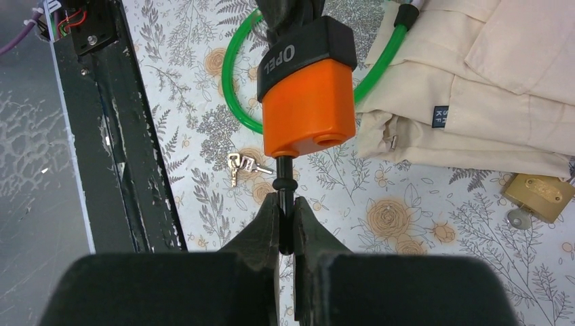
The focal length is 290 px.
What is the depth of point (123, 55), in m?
0.426
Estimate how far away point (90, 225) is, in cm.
38.9
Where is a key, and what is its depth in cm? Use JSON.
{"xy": [234, 162], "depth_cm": 35.7}
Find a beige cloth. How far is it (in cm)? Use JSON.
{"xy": [430, 79], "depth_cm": 28.0}
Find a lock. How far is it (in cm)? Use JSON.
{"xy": [542, 193], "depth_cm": 26.9}
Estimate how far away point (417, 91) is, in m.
0.282
